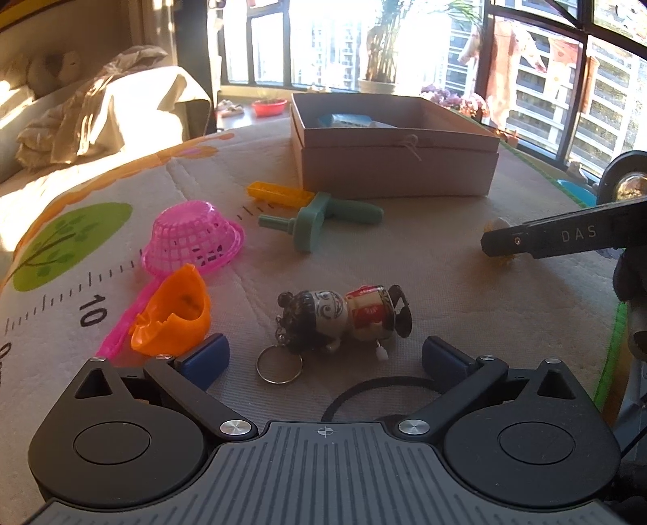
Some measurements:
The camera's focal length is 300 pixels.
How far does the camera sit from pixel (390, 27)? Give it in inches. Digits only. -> 59.4
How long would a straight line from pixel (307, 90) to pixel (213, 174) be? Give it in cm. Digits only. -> 277.7
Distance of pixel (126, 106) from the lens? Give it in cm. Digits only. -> 63.3
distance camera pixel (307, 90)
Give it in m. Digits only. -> 2.592
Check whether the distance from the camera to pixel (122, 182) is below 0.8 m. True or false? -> true
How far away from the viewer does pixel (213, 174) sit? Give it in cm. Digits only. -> 32.4
